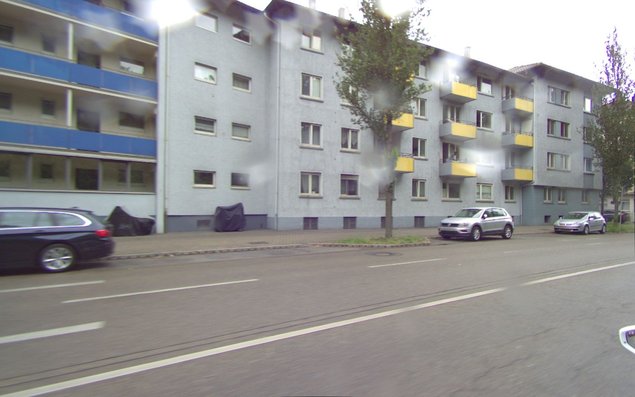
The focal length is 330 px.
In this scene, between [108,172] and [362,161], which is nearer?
[108,172]

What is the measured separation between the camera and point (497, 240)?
14283 mm

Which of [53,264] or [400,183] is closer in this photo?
[53,264]

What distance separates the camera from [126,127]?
15.8 meters

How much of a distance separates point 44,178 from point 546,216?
113 ft

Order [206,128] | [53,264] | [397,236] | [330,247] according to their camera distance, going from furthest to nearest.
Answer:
[206,128]
[397,236]
[330,247]
[53,264]

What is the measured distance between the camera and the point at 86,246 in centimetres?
775

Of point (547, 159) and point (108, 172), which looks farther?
point (547, 159)

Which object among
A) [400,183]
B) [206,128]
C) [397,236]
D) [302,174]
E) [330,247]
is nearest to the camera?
[330,247]

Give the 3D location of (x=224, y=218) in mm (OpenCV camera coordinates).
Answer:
(-4829, 853, 16424)

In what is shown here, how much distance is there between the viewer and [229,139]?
17654 mm

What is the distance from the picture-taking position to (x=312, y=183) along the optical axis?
19.3 m

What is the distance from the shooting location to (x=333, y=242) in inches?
518

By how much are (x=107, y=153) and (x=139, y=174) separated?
2386 millimetres

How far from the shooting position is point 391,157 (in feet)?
46.0

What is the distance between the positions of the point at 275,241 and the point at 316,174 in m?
7.37

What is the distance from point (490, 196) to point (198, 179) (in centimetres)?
2196

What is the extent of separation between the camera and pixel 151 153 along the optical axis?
50.3 ft

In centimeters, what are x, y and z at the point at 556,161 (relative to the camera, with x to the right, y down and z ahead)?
(2049, -331, 2822)

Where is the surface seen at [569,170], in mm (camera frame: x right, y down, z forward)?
(22220, -2636, 29018)

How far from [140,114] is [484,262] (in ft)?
54.4

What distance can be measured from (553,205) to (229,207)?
2746cm

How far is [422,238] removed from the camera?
14151 mm
